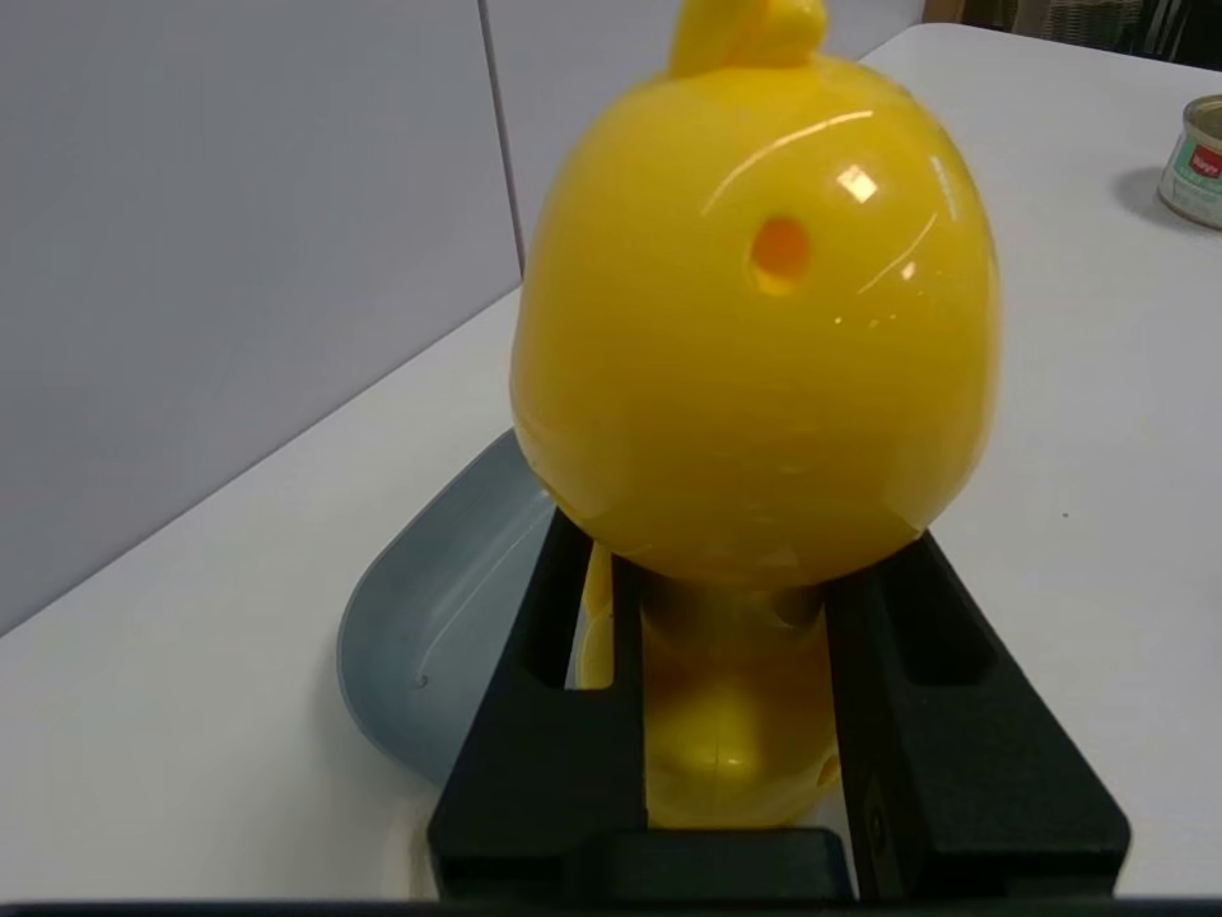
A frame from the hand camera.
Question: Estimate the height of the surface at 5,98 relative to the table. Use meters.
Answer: approx. 0.130 meters

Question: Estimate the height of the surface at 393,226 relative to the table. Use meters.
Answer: approx. 0.053 meters

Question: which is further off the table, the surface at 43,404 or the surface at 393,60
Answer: the surface at 393,60

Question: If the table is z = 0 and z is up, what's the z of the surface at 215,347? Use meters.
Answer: approx. 0.046 meters

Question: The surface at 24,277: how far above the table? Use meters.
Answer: approx. 0.091 meters

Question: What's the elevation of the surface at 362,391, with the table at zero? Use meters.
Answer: approx. 0.000 meters

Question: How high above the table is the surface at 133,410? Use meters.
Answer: approx. 0.042 meters

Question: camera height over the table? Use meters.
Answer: approx. 0.196 meters

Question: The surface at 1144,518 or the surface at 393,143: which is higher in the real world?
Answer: the surface at 393,143

